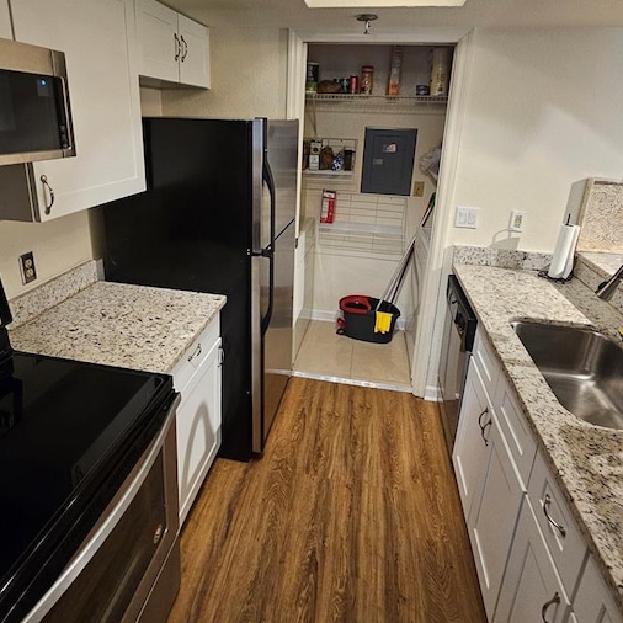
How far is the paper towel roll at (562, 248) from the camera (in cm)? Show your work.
Endpoints: (573, 224), (555, 280)
Actual size ≈ 29.2 cm
Apparent size = √((573 − 555)² + (280 − 224)²) = 59 px
Focal length ≈ 430 px
Distance = focal length × actual size ÷ apparent size = 430 × 29.2 ÷ 59 = 212.8 cm
